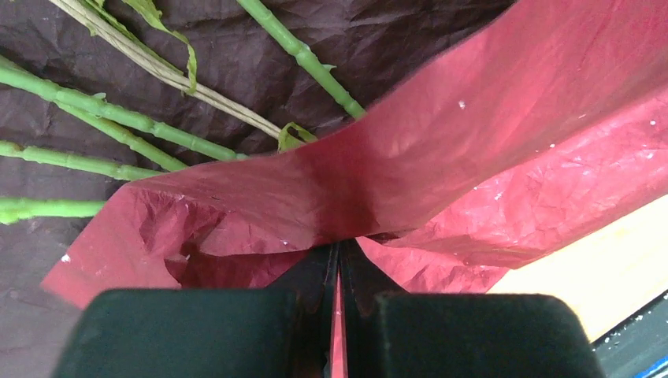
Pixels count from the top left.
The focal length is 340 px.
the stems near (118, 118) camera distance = 4.4 inches
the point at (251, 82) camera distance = 4.4 inches
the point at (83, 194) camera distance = 4.9 inches
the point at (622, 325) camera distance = 8.7 inches
